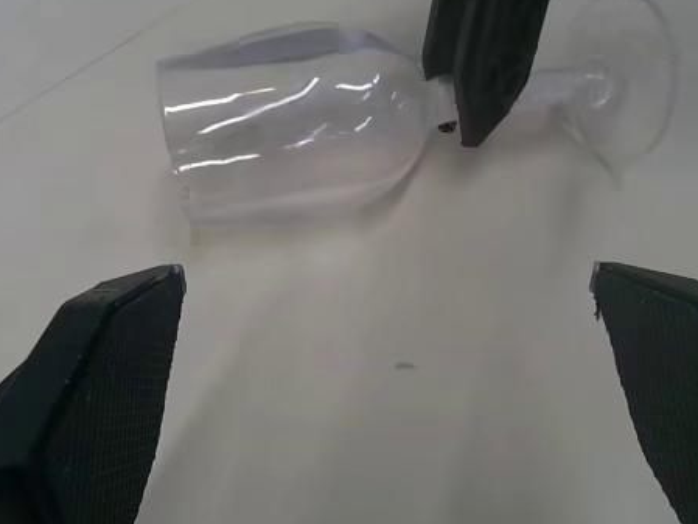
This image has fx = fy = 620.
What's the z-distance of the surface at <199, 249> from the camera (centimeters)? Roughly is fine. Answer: 23 cm
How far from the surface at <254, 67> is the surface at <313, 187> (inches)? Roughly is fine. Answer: 2 in
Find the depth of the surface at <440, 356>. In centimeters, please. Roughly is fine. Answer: 19 cm
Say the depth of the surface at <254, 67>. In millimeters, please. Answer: 206 mm
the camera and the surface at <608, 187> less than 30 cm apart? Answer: yes
